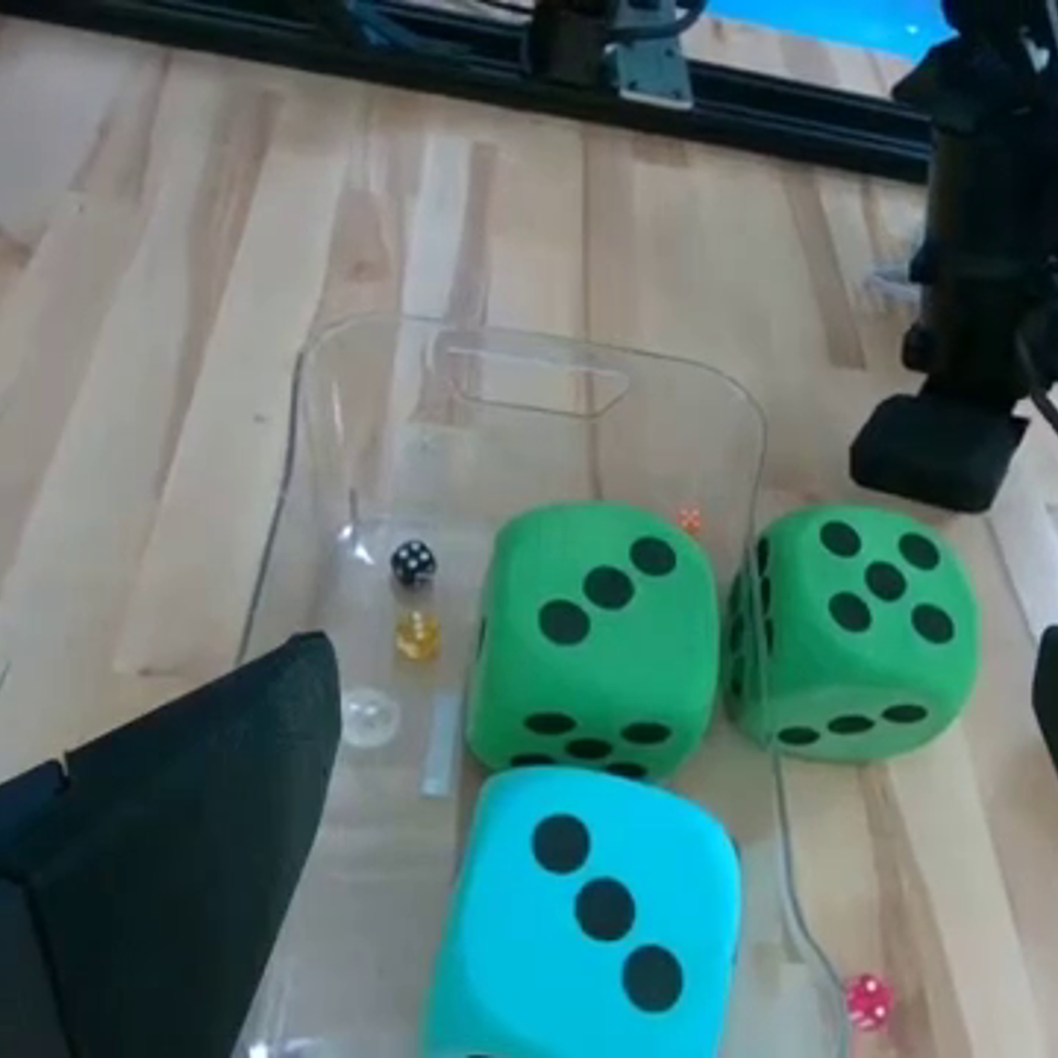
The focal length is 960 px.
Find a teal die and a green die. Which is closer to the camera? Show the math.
Teal die: at (592, 927), depth ≈ 25.9 cm
Green die: at (601, 645), depth ≈ 31.0 cm
Depths: 25.9 < 31.0
Answer: teal die
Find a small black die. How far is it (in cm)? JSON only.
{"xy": [415, 568], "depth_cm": 39.3}
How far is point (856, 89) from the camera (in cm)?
72.3
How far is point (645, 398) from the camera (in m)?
0.500
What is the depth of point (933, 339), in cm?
43.3
